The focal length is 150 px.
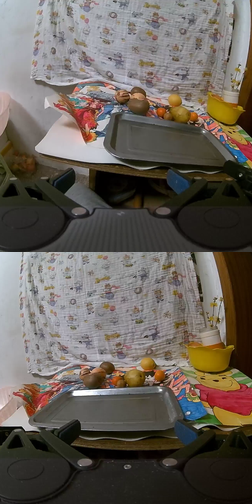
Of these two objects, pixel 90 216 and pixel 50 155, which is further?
pixel 50 155

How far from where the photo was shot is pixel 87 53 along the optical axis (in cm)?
57.3

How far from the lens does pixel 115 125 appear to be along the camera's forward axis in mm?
332

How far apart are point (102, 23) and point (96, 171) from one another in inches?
23.46

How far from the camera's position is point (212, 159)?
28.1 cm

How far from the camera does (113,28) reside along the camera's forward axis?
0.522 m

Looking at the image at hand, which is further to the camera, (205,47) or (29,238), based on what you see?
(205,47)

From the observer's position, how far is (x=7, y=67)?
588mm

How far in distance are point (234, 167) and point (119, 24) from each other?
64.1cm

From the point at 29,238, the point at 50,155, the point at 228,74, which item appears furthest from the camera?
the point at 228,74

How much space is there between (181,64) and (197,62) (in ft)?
0.286

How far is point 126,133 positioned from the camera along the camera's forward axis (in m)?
0.321

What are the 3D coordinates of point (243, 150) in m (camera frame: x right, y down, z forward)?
(0.360, 0.069, 0.327)

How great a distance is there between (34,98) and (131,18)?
0.658m

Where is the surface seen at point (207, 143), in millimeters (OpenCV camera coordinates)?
(227, 45, 352)

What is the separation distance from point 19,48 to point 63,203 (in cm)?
88.2

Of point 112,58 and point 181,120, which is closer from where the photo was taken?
point 181,120

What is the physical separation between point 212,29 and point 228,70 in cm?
23.4

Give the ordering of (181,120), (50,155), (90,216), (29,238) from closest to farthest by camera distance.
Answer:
(29,238), (90,216), (50,155), (181,120)

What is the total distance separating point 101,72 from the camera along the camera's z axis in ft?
2.001

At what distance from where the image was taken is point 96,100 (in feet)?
1.471

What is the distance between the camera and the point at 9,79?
623 millimetres

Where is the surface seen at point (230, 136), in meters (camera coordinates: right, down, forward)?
(0.398, 0.034, 0.440)
